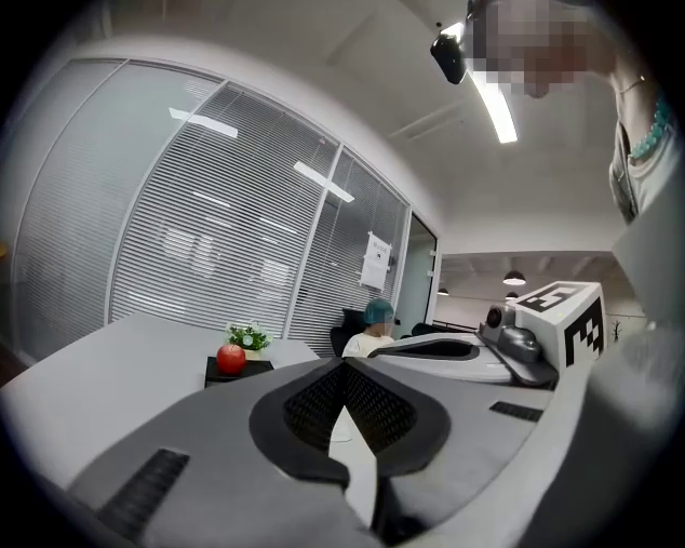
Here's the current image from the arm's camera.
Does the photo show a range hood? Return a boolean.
False

How much more distant than the red apple @ (230, 357) is point (421, 148)? Tell me briefly.
About 1683 millimeters further away.

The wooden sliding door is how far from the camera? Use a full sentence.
I'd need a view that shows the wooden sliding door, and this one doesn't.

Depth of point (304, 379) from the viewer? Tell me briefly.
The depth is 78 millimeters.

